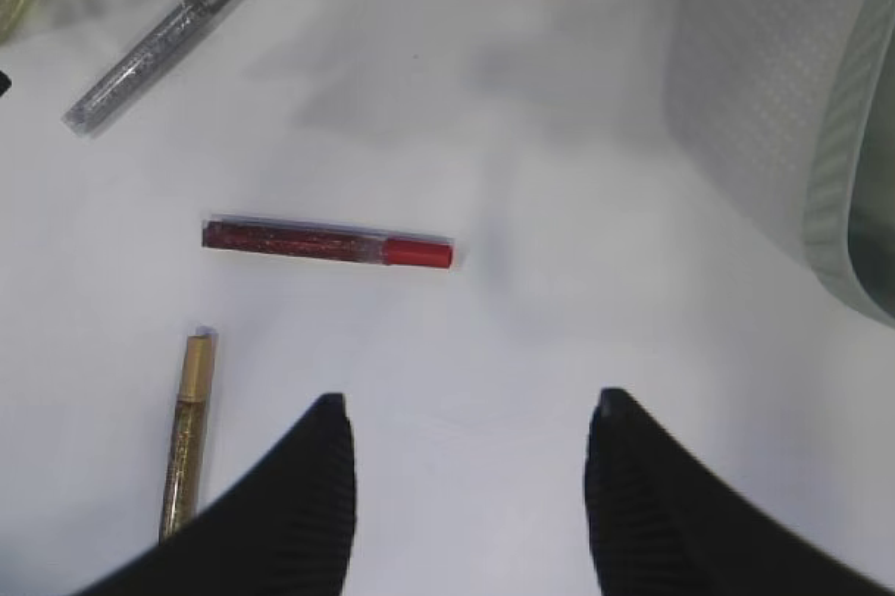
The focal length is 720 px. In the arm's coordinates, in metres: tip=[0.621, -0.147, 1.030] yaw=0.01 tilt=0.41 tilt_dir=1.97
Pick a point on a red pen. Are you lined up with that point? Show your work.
Red pen: at (326, 242)
Where the gripper would land: (535, 291)
Error right in the image ~ -0.103 m
Error up in the image ~ 0.024 m
Image right, in the arm's axes = (cos(yaw), sin(yaw)) = (cos(0.01), sin(0.01)) = (1.000, 0.010)
Image up, in the arm's axes = (-sin(yaw), cos(yaw)) = (-0.010, 1.000)
Move = error right * image right + error up * image up = -0.103 * (1.000, 0.010) + 0.024 * (-0.010, 1.000) = (-0.103, 0.023) m
Goal = tip + move = (0.621, -0.147) + (-0.103, 0.023) = (0.518, -0.124) m
Distance to move = sqrt((-0.103)**2 + 0.023**2) = 0.106 m
Lined up (within 0.02 m)? 0.106 >= 0.02, so no
